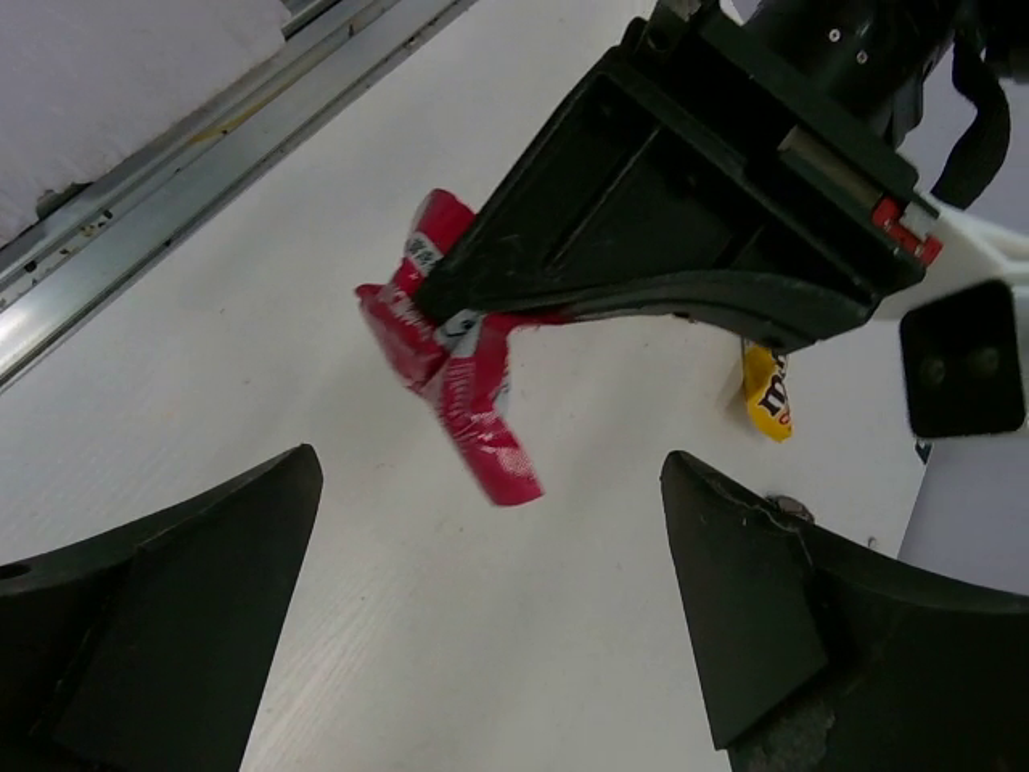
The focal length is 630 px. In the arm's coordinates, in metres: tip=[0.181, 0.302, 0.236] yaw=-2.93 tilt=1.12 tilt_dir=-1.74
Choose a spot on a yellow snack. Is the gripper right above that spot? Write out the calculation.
Yellow snack: pixel (766, 398)
Going straight down, the gripper lands at: (246, 459)
Offset right in the picture ≈ 0.393 m
Offset up in the picture ≈ 0.054 m
Picture right, in the arm's axes = (cos(yaw), sin(yaw)) = (cos(-2.93), sin(-2.93)) = (-0.978, -0.210)
Picture up, in the arm's axes = (-sin(yaw), cos(yaw)) = (0.210, -0.978)
Move = offset right * picture right + offset up * picture up = 0.393 * (-0.978, -0.210) + 0.054 * (0.210, -0.978) = (-0.373, -0.135) m
Target = tip + move = (0.181, 0.302) + (-0.373, -0.135) = (-0.192, 0.167) m
Length of the move = sqrt((-0.373)^2 + (-0.135)^2) = 0.397 m
Lined up (within 0.02 m)? 0.397 >= 0.02, so no
